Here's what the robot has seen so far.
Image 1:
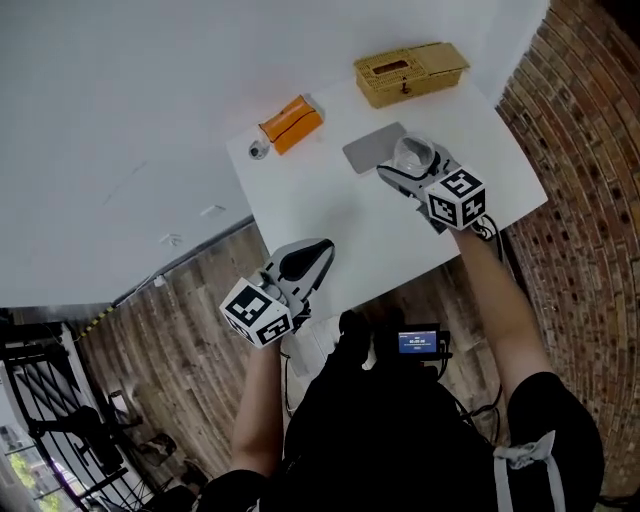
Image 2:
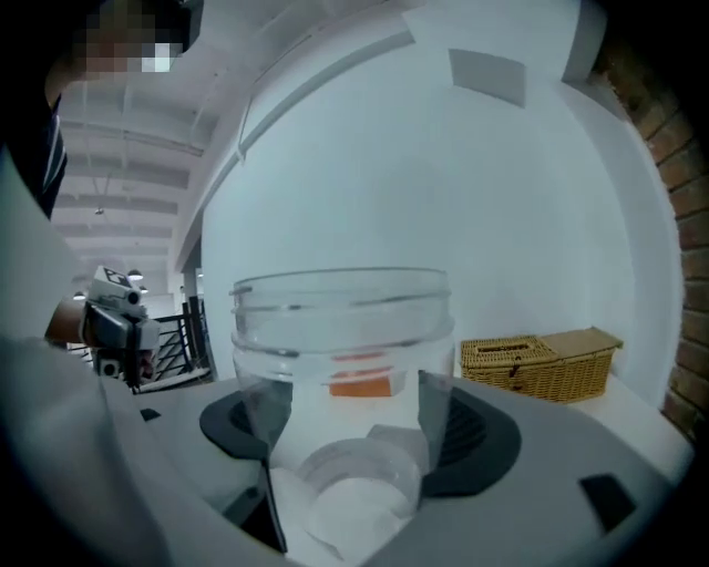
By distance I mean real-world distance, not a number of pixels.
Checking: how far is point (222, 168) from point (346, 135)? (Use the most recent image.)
123cm.
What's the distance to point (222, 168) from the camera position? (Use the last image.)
98cm.
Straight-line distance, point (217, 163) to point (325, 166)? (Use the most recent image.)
145cm.
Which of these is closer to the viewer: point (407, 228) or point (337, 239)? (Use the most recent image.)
Point (407, 228).
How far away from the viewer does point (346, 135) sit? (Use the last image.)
49cm.
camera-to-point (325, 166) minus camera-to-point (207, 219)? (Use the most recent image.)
-73cm.
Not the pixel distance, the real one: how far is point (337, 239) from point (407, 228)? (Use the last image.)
22cm.
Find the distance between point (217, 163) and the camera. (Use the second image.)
107cm.
